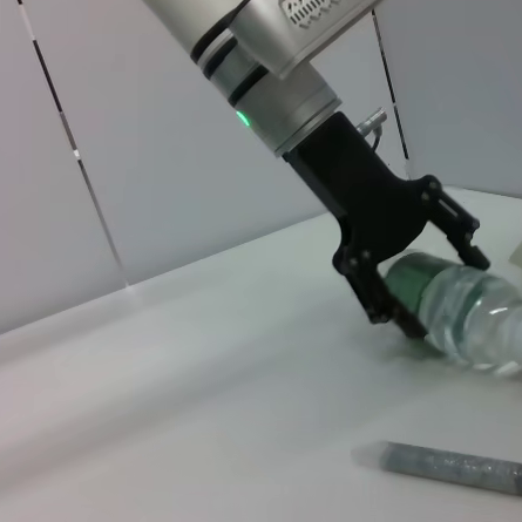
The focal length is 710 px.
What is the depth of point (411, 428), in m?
0.428
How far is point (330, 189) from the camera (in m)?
0.439
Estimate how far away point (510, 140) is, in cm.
78.4
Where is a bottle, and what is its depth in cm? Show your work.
Position in the image: (476, 319)
Opposite edges: (453, 357), (488, 274)
Size in the image = √((488 − 453)² + (357 − 274)²) = 90 px
True size ≈ 6.2 cm
Depth = focal length × true size / size in the image = 710 × 6.2 / 90 = 48.9 cm
